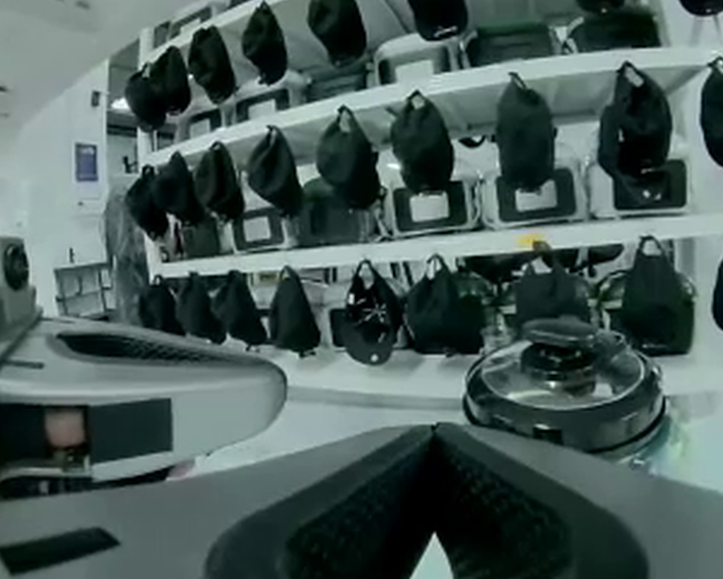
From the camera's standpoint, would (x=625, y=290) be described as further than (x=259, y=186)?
No

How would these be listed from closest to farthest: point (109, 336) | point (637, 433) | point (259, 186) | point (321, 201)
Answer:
point (109, 336), point (637, 433), point (259, 186), point (321, 201)

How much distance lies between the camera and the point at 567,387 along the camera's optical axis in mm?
363

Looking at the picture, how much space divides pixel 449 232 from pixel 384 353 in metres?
0.42

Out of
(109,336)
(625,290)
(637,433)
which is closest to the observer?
(109,336)

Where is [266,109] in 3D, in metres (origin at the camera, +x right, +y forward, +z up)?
(-0.362, 1.225, 0.635)

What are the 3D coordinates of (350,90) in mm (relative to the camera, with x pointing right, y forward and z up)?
(-56, 1125, 665)

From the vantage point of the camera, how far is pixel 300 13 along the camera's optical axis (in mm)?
1028

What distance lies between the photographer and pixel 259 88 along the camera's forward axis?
1.23 metres

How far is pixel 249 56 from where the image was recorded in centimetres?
95.1

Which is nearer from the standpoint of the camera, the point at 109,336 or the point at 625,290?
the point at 109,336

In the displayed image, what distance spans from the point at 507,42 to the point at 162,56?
1199 mm

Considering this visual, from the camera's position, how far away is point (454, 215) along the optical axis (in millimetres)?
1063

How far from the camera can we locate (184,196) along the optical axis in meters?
1.20

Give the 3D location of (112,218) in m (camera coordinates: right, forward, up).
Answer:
(-1.367, 1.828, 0.348)

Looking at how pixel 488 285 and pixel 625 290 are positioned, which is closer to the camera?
pixel 625 290

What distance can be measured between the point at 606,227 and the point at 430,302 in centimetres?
46.3

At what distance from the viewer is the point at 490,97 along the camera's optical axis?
0.88 meters

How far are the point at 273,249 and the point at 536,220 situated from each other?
908 millimetres

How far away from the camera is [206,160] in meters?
1.09

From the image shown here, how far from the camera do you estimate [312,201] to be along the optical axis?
1211 mm

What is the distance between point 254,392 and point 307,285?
1.16 m

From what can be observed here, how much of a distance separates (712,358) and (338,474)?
1185mm
